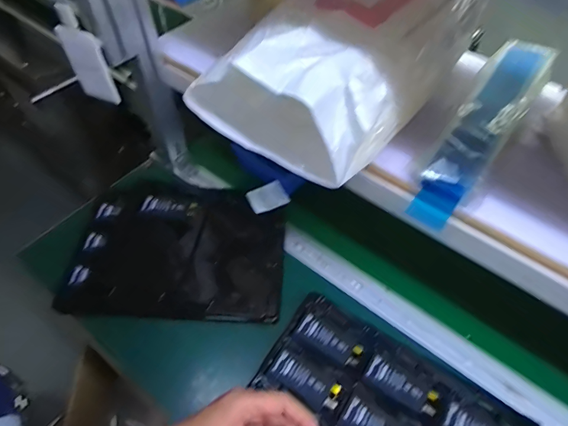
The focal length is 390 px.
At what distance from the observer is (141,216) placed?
65.9cm

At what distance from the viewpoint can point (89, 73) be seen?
1.825 feet

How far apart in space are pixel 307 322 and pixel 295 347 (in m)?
0.041

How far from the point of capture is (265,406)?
0.329 metres

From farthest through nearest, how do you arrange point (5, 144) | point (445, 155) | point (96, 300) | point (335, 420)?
point (5, 144), point (96, 300), point (335, 420), point (445, 155)

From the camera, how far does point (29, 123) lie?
1280 millimetres

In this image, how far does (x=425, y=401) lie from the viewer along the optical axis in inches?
19.93

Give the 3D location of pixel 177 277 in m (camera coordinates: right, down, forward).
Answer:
(-0.164, 0.100, 0.604)

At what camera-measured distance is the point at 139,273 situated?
2.000 ft

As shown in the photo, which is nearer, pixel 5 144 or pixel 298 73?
pixel 298 73

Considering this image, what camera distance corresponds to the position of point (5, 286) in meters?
1.657

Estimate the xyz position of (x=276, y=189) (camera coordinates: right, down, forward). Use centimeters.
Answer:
(-1.4, -4.2, 68.7)

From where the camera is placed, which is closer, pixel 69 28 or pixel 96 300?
pixel 69 28

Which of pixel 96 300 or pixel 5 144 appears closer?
pixel 96 300

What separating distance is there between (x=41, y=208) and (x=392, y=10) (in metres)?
1.594

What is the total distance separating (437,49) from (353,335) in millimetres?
383

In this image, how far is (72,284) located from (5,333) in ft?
4.937

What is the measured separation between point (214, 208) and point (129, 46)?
27.6 cm

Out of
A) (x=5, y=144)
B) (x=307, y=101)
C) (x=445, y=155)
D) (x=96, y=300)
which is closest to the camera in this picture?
(x=307, y=101)

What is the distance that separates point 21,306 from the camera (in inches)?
67.90

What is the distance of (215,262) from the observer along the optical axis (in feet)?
2.074

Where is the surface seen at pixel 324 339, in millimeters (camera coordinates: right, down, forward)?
(57, 178, 553)

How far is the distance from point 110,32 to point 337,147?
0.365 m
